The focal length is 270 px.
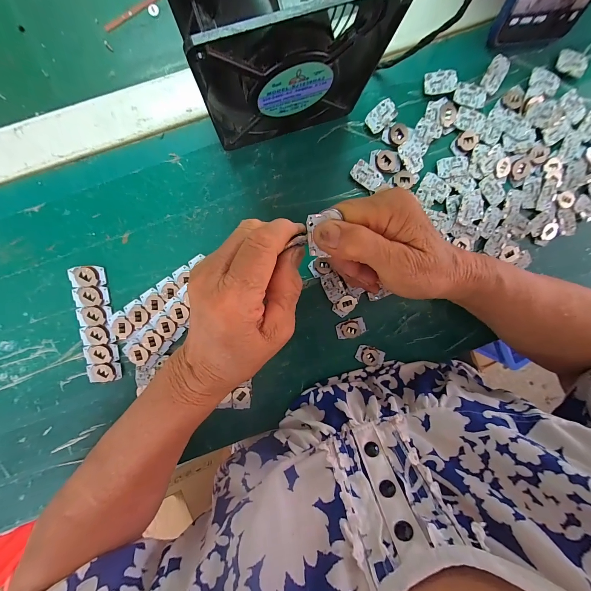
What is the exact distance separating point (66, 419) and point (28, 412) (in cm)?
3.3

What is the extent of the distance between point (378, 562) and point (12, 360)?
13.34 inches

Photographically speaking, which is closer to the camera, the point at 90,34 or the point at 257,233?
the point at 257,233

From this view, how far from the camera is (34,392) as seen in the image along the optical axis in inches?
10.12

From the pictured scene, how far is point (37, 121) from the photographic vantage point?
0.227 meters

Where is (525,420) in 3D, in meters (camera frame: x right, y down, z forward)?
(0.174, 0.094, 0.203)

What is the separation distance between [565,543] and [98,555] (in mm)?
311

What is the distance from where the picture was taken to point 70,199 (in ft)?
0.764

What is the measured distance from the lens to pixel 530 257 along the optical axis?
0.278 metres

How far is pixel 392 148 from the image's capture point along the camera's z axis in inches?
9.82

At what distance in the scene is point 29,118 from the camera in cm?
22.7

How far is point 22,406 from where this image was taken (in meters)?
0.256

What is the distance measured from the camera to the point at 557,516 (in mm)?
157

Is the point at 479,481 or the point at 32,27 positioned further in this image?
the point at 32,27

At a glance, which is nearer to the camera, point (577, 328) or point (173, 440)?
point (173, 440)

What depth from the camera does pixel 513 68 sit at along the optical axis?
251 millimetres

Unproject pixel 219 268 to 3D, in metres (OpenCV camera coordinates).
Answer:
(-0.046, -0.016, 0.161)

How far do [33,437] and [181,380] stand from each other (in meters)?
0.198

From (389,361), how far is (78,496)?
0.290 meters

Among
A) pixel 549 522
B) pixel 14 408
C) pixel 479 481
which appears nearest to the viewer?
pixel 549 522

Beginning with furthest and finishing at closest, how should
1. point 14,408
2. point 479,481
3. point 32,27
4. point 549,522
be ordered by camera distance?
point 14,408 → point 32,27 → point 479,481 → point 549,522

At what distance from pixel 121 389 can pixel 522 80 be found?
478 mm

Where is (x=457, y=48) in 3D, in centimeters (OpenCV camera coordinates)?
(14.7, -22.4, 24.5)
